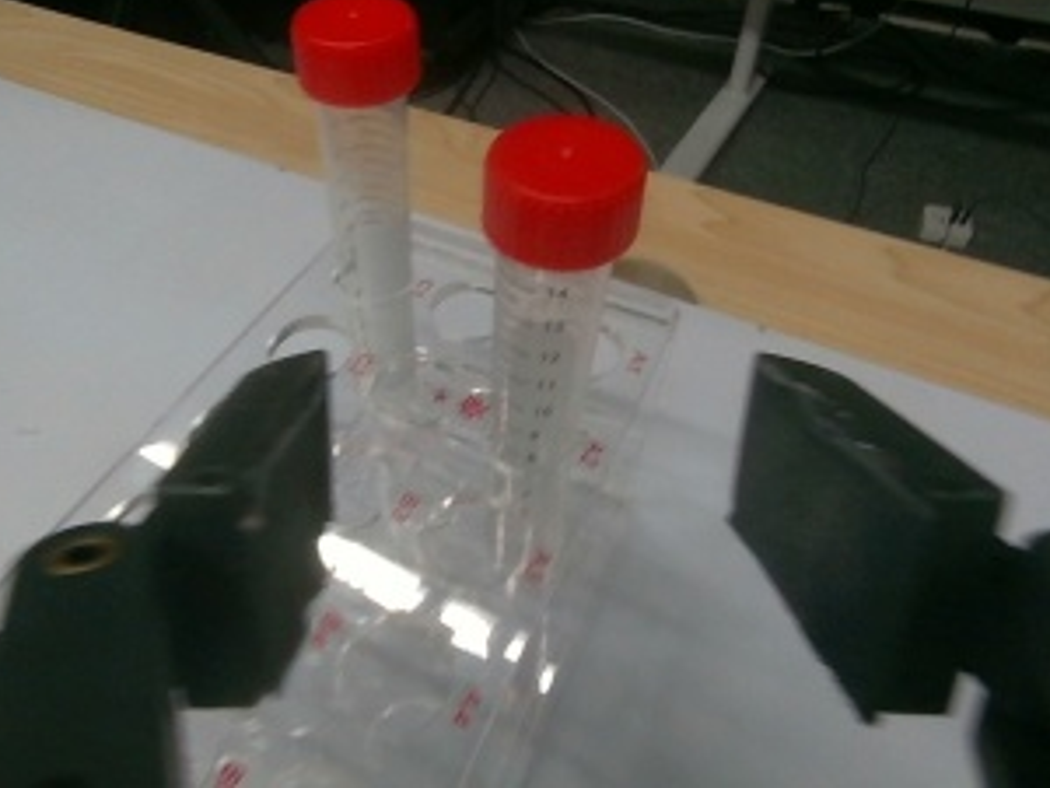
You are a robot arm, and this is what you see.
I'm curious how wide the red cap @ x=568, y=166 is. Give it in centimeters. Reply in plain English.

The estimated width of the red cap @ x=568, y=166 is 2.0 cm.

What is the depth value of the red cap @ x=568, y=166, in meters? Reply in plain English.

The z-distance from the camera to the red cap @ x=568, y=166 is 0.095 m.

